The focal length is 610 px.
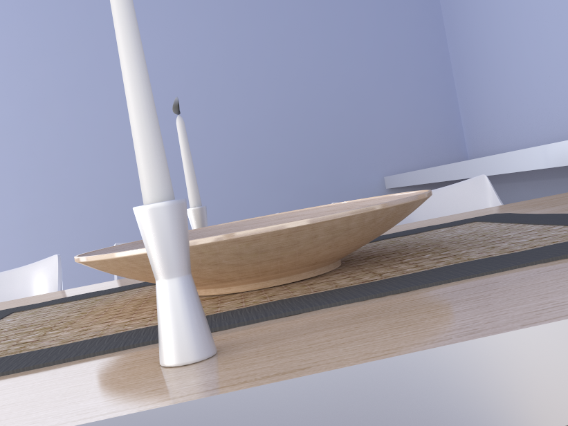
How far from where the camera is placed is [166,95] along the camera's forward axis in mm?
3033

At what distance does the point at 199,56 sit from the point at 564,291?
2.79 m

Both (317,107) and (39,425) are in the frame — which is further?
(317,107)

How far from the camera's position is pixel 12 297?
5.18ft

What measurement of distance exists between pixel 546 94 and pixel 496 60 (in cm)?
41

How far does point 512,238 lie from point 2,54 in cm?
282

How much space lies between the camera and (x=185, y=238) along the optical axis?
0.47 m

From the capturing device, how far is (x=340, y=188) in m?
3.13

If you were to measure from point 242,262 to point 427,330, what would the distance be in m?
0.29

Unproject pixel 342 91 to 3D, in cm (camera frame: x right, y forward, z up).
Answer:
(30, 313, 62)

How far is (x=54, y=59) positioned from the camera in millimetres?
2975

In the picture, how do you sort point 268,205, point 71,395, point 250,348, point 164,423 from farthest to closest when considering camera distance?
1. point 268,205
2. point 250,348
3. point 71,395
4. point 164,423

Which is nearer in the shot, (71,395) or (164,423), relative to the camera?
(164,423)

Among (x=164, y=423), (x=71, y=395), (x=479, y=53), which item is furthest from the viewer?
(x=479, y=53)

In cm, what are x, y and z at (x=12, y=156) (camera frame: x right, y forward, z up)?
(-131, 296, 27)

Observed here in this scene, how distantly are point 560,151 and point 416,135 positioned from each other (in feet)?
5.42

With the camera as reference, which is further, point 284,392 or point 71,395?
point 71,395

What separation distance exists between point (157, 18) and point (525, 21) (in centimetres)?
170

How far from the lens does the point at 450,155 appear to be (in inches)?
126

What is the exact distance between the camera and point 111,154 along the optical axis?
9.87 ft

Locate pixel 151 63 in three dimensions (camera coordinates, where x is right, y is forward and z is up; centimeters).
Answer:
(-65, 303, 74)

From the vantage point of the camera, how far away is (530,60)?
2.43 m

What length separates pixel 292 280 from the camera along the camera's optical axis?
0.77m
